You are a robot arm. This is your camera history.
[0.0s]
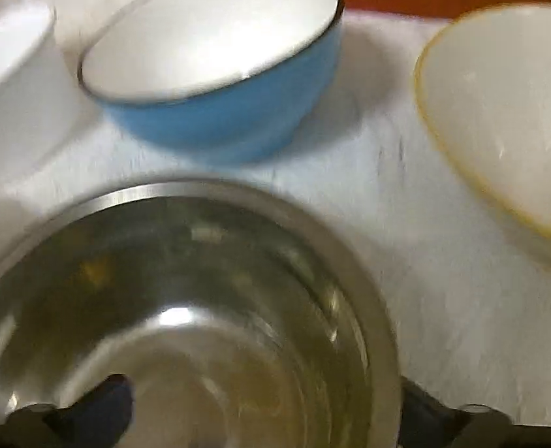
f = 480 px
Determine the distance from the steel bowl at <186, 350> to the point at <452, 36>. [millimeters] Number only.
177
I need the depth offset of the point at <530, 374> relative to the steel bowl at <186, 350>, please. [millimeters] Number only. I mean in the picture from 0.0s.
-29
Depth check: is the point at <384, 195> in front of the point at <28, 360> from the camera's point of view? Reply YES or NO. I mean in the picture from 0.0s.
NO.
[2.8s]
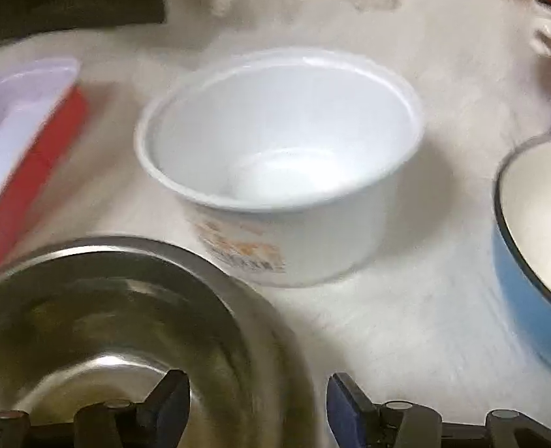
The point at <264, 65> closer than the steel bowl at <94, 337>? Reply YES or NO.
NO.
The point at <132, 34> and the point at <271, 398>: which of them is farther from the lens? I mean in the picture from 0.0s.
point at <132, 34>
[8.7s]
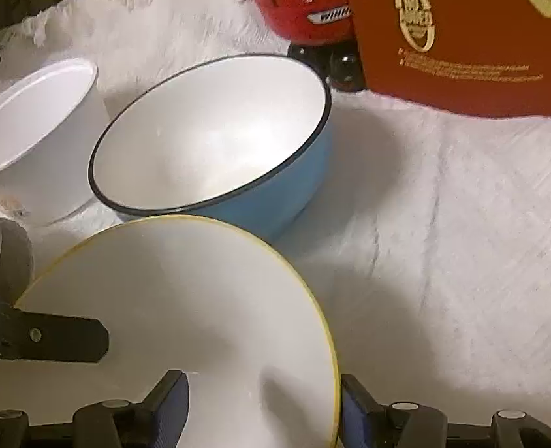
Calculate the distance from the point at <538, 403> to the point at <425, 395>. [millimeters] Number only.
53
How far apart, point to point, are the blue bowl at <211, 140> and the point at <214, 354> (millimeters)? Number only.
192
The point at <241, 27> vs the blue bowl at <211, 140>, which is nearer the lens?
blue bowl at <211, 140>
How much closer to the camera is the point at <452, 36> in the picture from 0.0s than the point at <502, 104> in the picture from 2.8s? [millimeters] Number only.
146
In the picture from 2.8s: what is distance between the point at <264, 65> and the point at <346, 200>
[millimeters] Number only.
136
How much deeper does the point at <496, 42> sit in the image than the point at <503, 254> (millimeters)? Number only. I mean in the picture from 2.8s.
155
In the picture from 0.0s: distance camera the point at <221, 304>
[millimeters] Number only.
187
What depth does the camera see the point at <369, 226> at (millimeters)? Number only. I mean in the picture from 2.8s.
236
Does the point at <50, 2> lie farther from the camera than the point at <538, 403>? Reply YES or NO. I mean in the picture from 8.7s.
YES.
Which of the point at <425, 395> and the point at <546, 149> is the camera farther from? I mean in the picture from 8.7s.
point at <546, 149>
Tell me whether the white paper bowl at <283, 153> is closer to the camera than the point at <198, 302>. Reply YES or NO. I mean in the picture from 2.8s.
NO.
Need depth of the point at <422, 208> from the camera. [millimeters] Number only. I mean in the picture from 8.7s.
274
